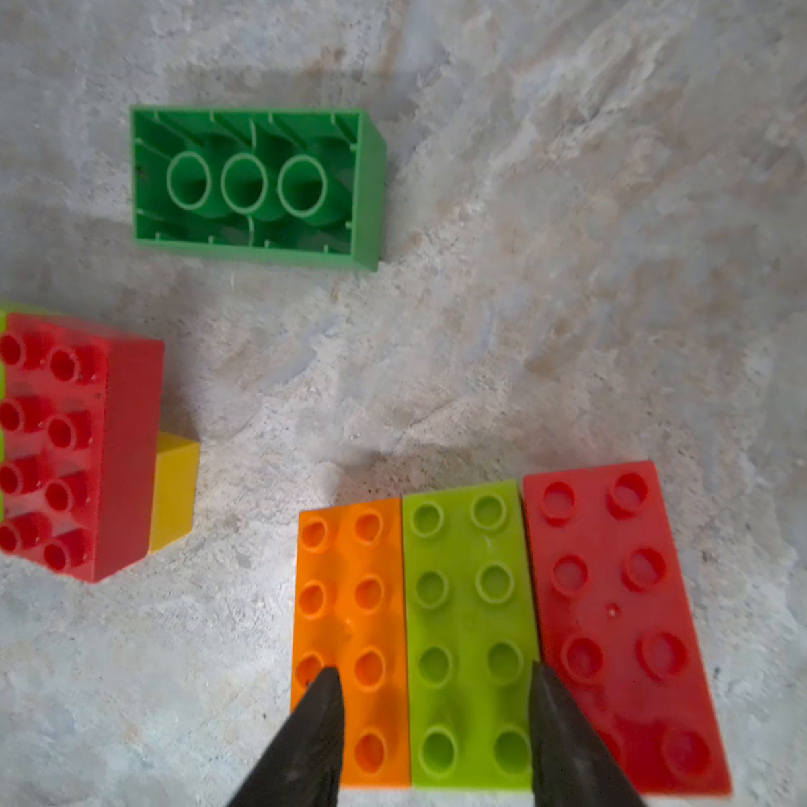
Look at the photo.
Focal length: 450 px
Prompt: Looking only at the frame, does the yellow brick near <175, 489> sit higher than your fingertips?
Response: yes

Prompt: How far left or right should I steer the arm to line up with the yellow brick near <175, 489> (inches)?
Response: 3.4 left

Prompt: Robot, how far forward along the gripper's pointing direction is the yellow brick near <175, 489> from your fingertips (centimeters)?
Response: 6.3

